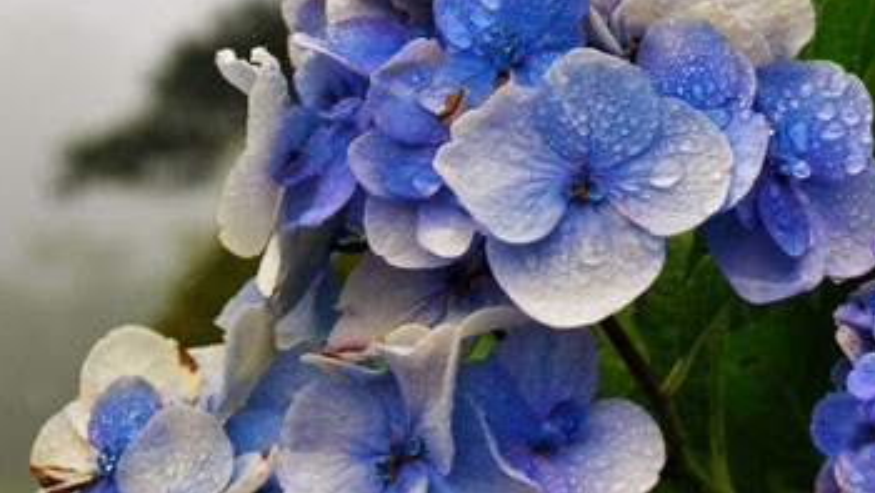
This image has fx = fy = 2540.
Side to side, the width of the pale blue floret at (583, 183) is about 4.0 centimeters.
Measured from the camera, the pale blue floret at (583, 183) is 40.5 centimeters away.
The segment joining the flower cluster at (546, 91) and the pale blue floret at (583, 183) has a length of 1.6 centimeters.
